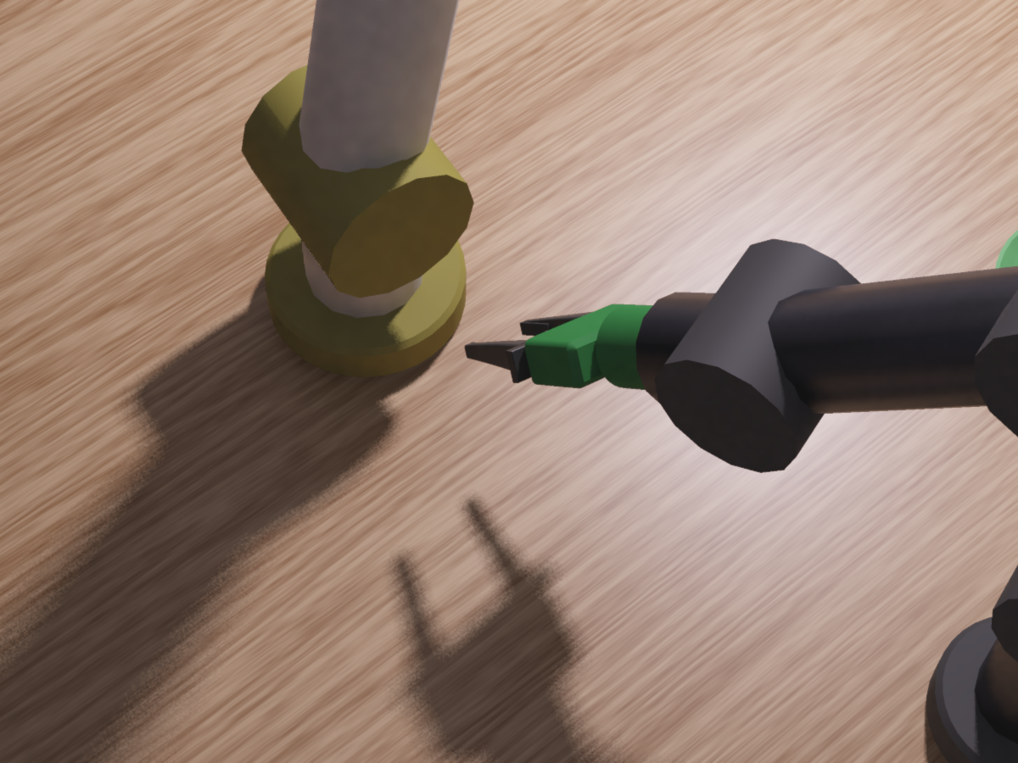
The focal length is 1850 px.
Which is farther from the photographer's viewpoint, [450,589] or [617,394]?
[617,394]

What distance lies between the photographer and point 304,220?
1198 mm

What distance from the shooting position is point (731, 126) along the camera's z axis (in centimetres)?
144.6

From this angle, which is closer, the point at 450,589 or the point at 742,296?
the point at 742,296

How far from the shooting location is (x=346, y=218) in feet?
3.830

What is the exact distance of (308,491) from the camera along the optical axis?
4.168 ft

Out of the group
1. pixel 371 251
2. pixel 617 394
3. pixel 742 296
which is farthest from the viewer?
pixel 617 394

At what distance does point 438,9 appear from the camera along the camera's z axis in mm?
1083

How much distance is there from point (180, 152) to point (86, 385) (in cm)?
21.6

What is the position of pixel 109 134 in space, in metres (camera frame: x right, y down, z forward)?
(-0.309, -0.191, 1.434)

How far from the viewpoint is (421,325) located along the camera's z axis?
1.302 m

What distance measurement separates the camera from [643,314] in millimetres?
1081

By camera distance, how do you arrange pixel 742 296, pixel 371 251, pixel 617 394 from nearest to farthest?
pixel 742 296 → pixel 371 251 → pixel 617 394

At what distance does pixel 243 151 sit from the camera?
1.244 meters

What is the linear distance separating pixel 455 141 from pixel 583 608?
0.406m

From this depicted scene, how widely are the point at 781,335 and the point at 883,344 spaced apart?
6.8 cm

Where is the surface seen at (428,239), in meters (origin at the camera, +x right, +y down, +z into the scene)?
(-0.053, -0.094, 1.230)

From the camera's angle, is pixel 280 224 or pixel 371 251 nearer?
pixel 371 251

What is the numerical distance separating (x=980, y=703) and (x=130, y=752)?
53.3 centimetres

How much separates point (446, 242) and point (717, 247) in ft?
0.792

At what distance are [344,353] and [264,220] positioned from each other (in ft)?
0.517

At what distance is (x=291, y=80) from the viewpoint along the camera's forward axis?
1.212m

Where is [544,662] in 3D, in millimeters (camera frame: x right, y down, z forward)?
(23, 183, 1206)
